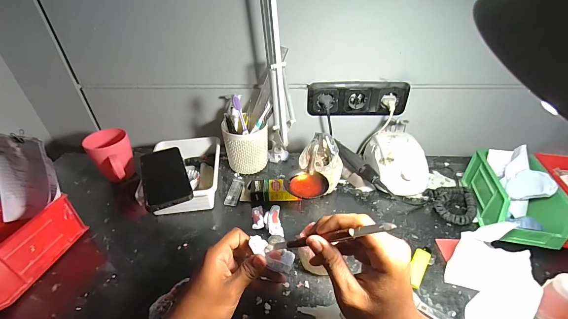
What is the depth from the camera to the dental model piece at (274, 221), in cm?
50.2
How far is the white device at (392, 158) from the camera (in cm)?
59.9
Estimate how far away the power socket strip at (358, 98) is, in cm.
62.9
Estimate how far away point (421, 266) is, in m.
0.433
